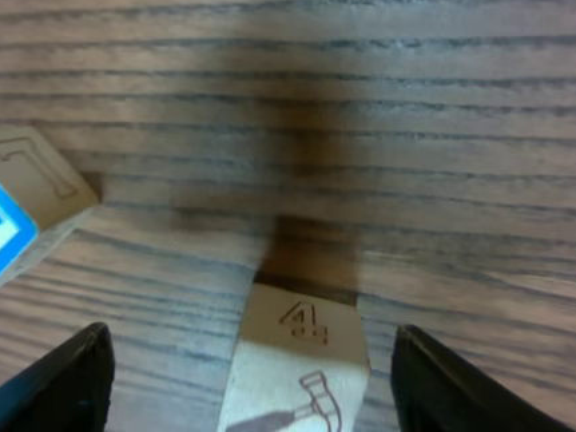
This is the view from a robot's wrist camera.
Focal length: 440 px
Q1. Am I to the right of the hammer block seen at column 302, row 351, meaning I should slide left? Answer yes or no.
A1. No.

